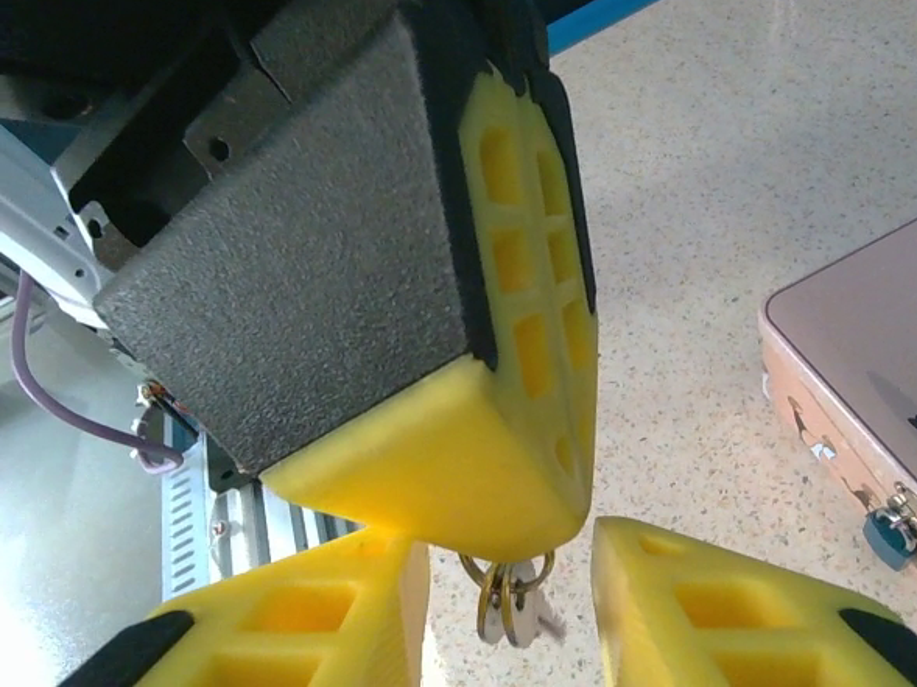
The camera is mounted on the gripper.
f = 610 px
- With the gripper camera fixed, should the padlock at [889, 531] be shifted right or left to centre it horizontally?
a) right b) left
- b) left
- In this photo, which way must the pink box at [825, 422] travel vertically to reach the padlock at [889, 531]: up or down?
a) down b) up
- a) down
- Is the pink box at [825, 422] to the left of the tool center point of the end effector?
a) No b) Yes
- a) No
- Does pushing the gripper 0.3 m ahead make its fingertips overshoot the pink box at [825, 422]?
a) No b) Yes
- b) Yes
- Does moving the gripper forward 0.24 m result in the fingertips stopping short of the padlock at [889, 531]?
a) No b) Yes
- a) No
